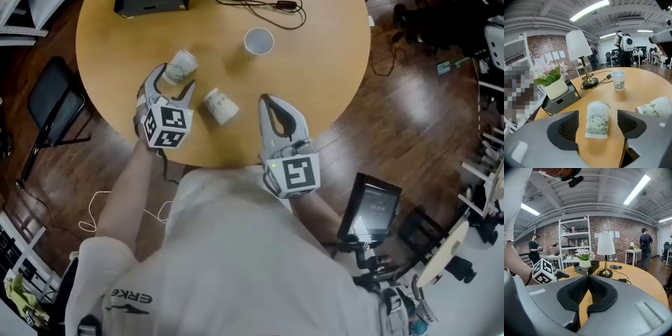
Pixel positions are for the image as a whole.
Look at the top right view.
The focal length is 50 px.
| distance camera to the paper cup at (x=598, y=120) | 11.0 centimeters |
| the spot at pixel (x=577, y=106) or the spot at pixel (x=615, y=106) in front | the spot at pixel (x=615, y=106) |
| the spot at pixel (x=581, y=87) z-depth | 41.2 centimeters |
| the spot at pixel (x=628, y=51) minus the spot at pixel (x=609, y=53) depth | -287.5 centimeters |
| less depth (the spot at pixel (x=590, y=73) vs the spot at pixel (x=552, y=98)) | the spot at pixel (x=552, y=98) |
